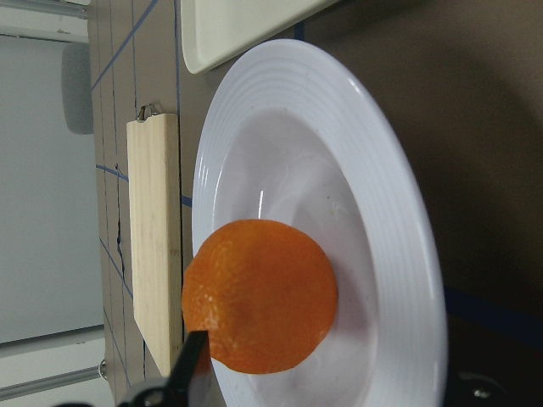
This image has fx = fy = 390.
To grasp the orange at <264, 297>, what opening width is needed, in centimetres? Looks like 6.7 centimetres.
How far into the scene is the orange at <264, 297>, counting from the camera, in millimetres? I'd estimate 157 millimetres.
